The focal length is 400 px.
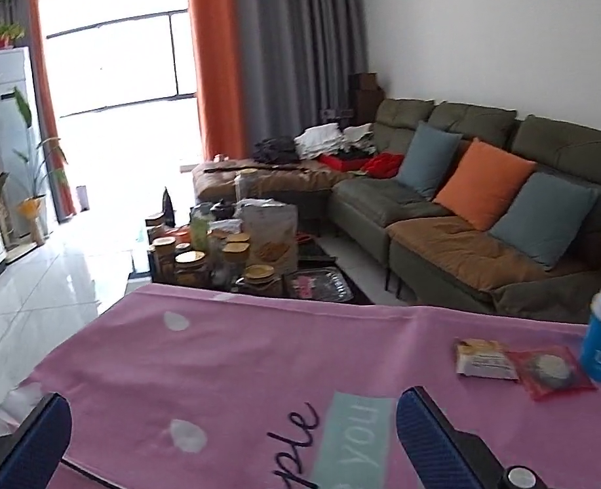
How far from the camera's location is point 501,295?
1.123 metres

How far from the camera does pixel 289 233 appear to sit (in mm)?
1176

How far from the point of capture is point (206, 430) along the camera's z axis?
26.5cm

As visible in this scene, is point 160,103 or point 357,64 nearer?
point 357,64

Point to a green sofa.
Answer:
(579,146)

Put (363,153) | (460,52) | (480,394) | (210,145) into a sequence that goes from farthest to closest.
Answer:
(210,145)
(363,153)
(460,52)
(480,394)

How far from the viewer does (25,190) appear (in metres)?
2.759

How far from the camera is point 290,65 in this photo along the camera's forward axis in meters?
3.514

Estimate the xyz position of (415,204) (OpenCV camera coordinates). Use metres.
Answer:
(0.581, -0.206, 1.972)

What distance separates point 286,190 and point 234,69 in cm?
165.8

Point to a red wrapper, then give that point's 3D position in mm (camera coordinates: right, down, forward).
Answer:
[549,373], at (234, 107, 304)

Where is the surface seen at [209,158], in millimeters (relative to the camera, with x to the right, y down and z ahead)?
(-825, -808, 3621)

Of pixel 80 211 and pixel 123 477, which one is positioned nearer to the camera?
pixel 123 477

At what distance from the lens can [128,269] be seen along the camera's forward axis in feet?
7.766

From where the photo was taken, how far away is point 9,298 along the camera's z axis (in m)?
1.979

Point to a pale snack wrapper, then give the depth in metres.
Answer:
[484, 358], 0.322 metres

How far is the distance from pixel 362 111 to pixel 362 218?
1779mm

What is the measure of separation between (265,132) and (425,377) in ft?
11.751

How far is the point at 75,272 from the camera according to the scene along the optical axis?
7.613ft

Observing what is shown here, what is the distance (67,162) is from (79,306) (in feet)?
6.184
